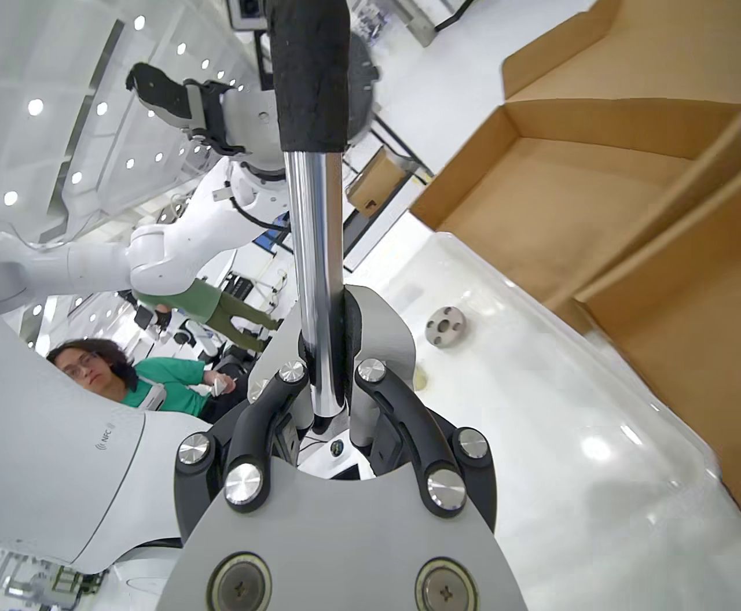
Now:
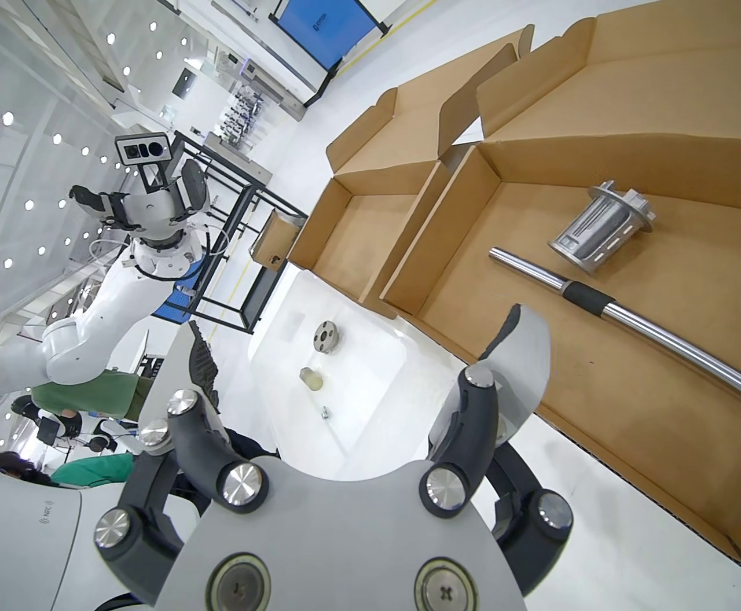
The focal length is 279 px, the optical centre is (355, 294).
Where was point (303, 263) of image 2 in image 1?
[425, 219]
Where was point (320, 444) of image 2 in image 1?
hidden
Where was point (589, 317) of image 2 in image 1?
out of view
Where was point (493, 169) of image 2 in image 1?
out of view
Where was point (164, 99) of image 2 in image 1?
hidden
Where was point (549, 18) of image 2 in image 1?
out of view
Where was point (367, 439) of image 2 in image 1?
hidden
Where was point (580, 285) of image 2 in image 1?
out of view
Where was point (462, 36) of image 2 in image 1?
out of view
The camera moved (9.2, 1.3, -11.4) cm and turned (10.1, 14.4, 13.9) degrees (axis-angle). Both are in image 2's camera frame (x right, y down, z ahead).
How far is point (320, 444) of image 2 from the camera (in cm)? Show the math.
Same point in image 1: hidden, so can't triangulate
Depth by eye ≈ 41.2 cm
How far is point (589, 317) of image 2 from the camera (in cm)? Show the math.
Same point in image 1: out of view, so can't triangulate
Depth by eye ≈ 21.8 cm
